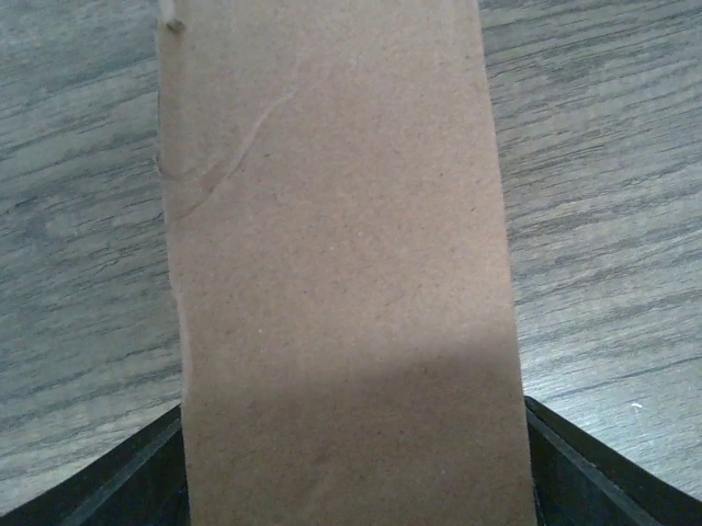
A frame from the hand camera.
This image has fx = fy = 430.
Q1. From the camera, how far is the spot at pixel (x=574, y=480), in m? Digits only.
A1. 0.064

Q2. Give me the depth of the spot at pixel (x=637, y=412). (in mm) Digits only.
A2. 155

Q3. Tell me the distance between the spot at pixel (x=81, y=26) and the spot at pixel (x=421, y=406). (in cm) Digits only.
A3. 18.4

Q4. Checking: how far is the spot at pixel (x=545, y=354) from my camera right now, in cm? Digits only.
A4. 15.6

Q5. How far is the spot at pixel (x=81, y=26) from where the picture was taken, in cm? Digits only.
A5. 15.9

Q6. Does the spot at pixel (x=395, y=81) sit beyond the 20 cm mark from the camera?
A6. No.

